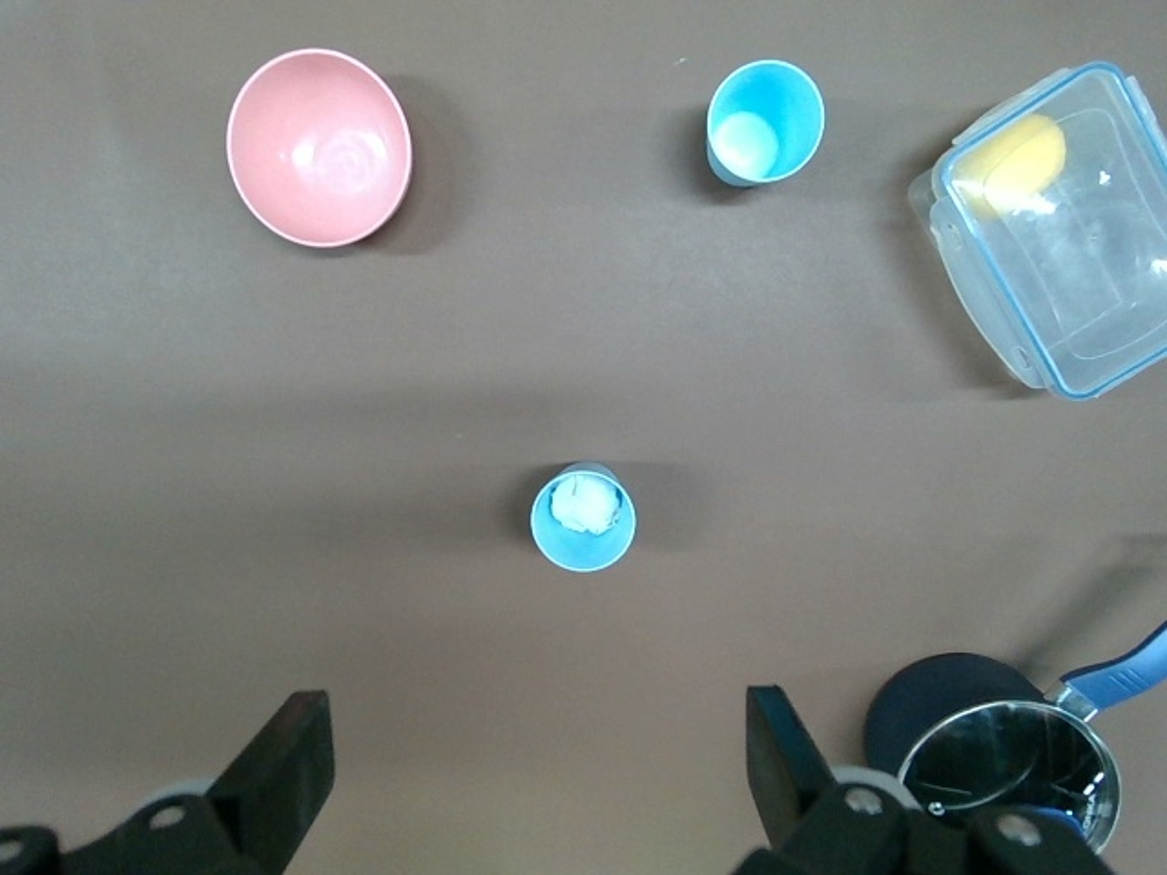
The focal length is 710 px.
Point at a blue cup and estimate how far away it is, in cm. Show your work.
Location: (768, 117)
Edges: (765, 61), (765, 183)
Size in the image = 183 − 61 = 122 px
True size ≈ 8.3 cm
Depth = focal length × true size ÷ size in the image = 710 × 8.3 ÷ 122 = 48.3 cm
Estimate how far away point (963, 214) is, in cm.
46.6
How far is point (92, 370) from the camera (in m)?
0.584
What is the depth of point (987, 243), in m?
0.478
